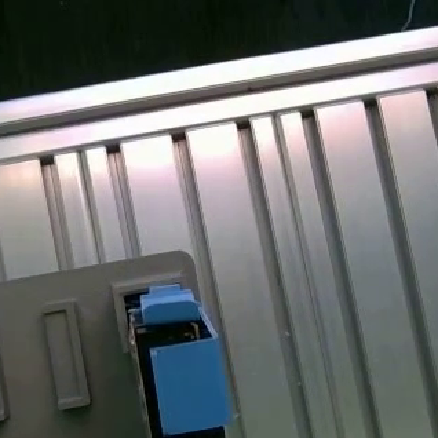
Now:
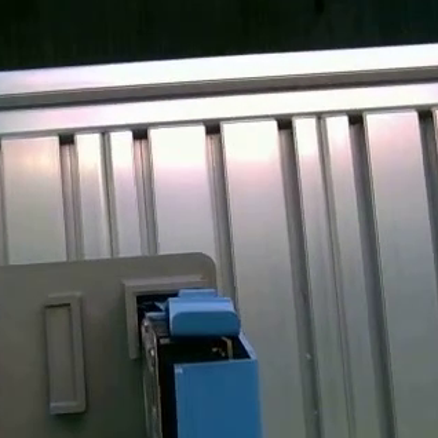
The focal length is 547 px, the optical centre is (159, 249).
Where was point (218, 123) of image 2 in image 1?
[183, 131]
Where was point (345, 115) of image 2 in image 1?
[297, 111]
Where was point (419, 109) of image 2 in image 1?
[364, 98]
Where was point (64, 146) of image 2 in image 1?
[45, 167]
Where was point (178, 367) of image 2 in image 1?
[153, 350]
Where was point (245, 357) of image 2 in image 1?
[208, 337]
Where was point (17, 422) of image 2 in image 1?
[29, 421]
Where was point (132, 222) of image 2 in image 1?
[114, 229]
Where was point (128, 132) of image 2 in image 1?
[102, 148]
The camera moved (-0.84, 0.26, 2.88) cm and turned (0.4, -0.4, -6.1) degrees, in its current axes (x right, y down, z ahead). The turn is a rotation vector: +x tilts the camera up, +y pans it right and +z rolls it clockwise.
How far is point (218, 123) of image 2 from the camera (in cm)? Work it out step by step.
In image 1: (183, 131)
Lens distortion: small
Corrected for the turn = (183, 131) rotated by (-0.4, 0.4, 6.1) degrees = (199, 138)
Disparity in x = 199 - 218 = -19 px
Pixels from centre = 199 - 159 = 40 px
Depth = (focal length × move right - pixels from centre × move ahead) / disparity = (547 × (-0.84) - 40 × 2.88) / (-19) = (-459.48 - 115.2) / (-19) = -574.68 / (-19) = 30.2 cm
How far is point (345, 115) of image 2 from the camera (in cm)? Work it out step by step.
In image 1: (297, 111)
Lens distortion: small
Corrected for the turn = (297, 111) rotated by (-0.4, 0.4, 6.1) degrees = (315, 130)
Disparity in x = 315 - 345 = -30 px
Pixels from centre = 315 - 159 = 156 px
Depth = (focal length × move right - pixels from centre × move ahead) / disparity = (547 × (-0.84) - 156 × 2.88) / (-30) = (-459.48 - 449.28) / (-30) = -908.76 / (-30) = 30.3 cm
